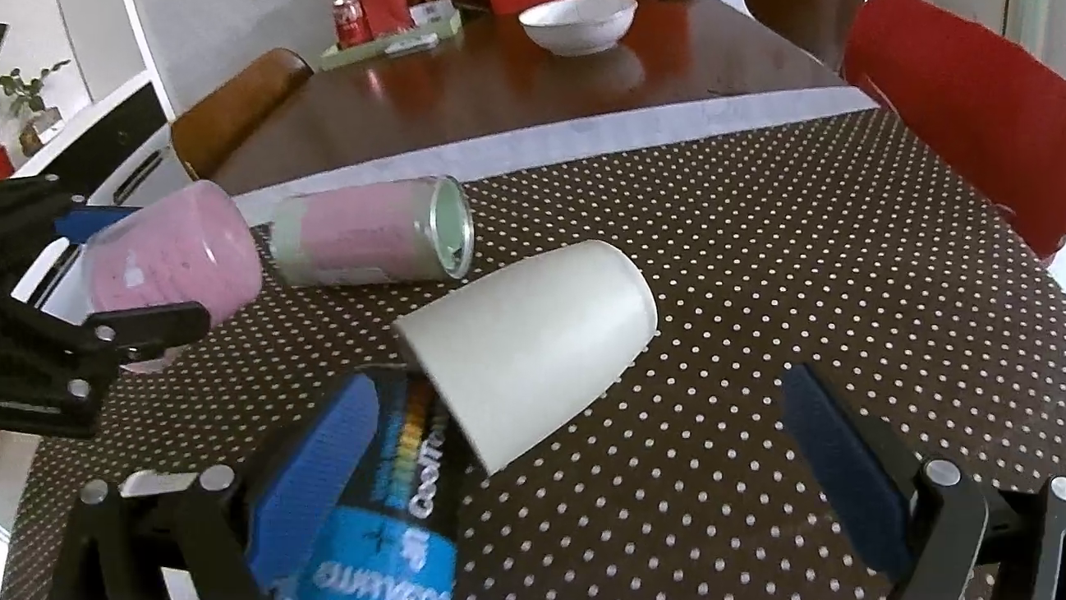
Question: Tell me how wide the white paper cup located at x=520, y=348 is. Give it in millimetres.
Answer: 71

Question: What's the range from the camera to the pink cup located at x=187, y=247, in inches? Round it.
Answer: 6

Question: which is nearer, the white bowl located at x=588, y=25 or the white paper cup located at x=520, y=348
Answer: white paper cup

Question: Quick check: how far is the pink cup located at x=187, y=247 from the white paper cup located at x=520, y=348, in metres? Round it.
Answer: 0.14

